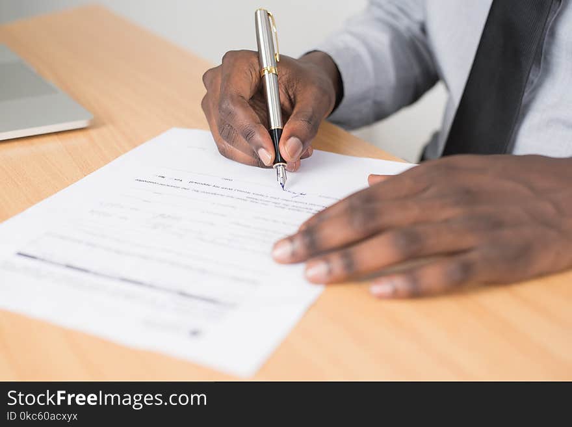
**Let me know the depth of the pen cap.**
About 655mm

**How do the spot at 381,84 and the fountain pen at 271,82 compare, which is closer to the camera?**
The fountain pen at 271,82

**Who's closer to the camera, the spot at 119,100 or the spot at 338,284?**
The spot at 338,284

**distance from camera to the gold pen clip?**
About 676mm

**please estimate depth for the spot at 45,323**
About 485mm

**what's the real distance the fountain pen at 271,82 to the pen cap at 264,39**
About 39mm

**Please estimate how far the gold pen clip at 275,34 lies from the spot at 338,284.**
About 243mm

